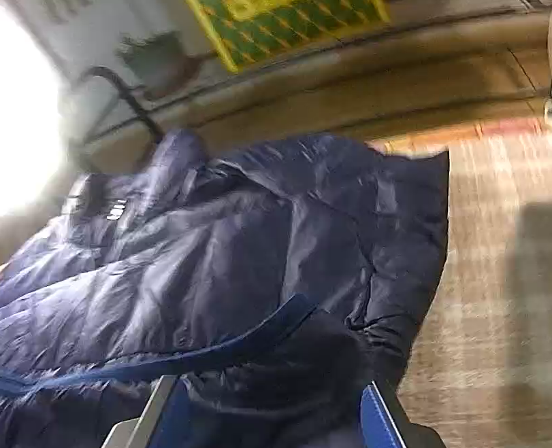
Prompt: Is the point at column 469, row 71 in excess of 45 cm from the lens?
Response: yes

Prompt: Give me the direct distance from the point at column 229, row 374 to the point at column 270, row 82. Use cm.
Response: 106.0 cm

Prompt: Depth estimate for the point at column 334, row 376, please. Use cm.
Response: 16.5 cm

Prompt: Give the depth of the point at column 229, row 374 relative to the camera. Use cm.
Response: 17.2 cm

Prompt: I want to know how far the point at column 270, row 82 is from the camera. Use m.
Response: 1.126 m

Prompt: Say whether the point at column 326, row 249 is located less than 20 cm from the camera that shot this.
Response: no

